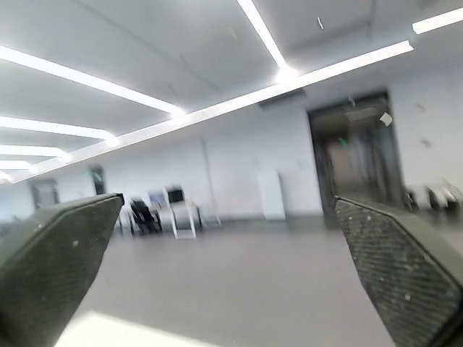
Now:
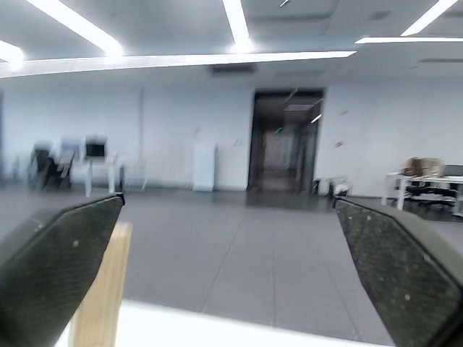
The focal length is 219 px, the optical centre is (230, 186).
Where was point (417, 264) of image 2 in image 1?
on the gripper
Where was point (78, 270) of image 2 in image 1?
on the gripper
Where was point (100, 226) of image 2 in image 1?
on the gripper
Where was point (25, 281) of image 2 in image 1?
on the gripper
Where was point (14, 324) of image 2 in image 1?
on the gripper
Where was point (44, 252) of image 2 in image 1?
on the gripper
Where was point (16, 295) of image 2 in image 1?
on the gripper
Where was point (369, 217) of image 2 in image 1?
on the gripper
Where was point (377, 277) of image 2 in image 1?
on the gripper
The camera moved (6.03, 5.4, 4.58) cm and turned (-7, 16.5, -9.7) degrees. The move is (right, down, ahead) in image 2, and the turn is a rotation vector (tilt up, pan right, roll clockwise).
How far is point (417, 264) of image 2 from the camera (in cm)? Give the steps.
In image 1: it moves with the camera, so can't triangulate
Depth by eye ≈ 5.4 cm
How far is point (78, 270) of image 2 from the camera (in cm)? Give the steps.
In image 1: it moves with the camera, so can't triangulate
Depth by eye ≈ 6.8 cm
